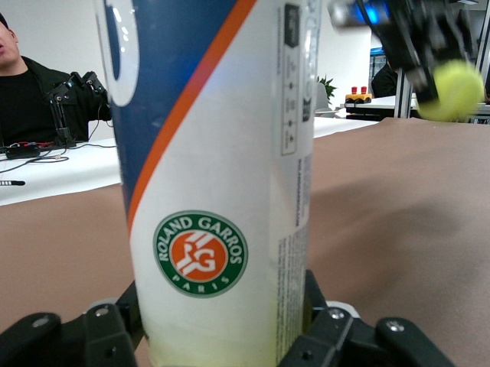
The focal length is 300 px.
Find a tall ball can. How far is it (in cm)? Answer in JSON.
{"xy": [211, 78], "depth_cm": 7.5}
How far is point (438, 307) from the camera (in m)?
0.219
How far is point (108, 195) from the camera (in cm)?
49.9
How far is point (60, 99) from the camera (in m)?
1.078
